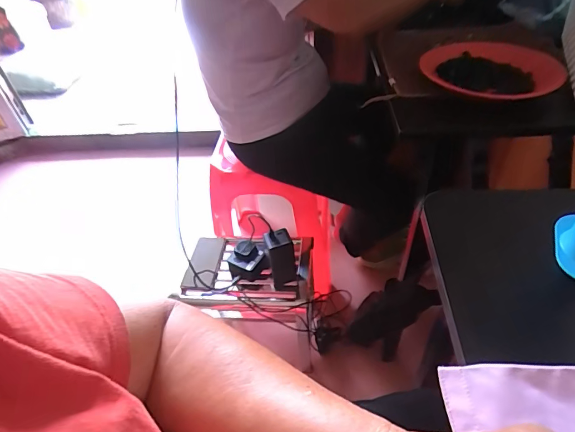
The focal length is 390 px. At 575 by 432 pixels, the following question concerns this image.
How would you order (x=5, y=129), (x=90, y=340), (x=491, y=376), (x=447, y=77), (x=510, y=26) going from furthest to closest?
(x=5, y=129)
(x=510, y=26)
(x=447, y=77)
(x=491, y=376)
(x=90, y=340)

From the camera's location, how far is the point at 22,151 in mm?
1878

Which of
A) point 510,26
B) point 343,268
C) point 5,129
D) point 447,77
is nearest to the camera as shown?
point 447,77

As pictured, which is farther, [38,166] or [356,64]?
[38,166]

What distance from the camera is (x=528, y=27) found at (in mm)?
738

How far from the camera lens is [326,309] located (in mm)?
1152

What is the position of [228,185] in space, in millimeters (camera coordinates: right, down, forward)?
(-149, -77, 976)

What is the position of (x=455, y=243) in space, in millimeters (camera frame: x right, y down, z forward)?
(194, 32, 441)

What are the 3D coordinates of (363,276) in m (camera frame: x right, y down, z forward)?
(0.269, 0.213, 1.352)

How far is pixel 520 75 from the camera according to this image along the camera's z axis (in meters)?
0.575

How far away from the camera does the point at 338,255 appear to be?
4.325 ft

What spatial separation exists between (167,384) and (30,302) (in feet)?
0.354

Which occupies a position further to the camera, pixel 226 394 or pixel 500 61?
pixel 500 61

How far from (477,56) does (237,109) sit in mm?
473

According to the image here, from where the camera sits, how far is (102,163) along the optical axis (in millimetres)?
1881

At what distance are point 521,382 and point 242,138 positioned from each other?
70.3 cm

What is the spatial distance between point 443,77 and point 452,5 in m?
0.325

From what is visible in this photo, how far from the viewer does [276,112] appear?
86.8cm

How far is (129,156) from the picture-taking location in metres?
1.832

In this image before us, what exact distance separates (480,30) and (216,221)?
2.604 feet

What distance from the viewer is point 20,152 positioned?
1.880 m

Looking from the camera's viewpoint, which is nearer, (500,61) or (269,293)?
(500,61)

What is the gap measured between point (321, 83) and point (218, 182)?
355 millimetres
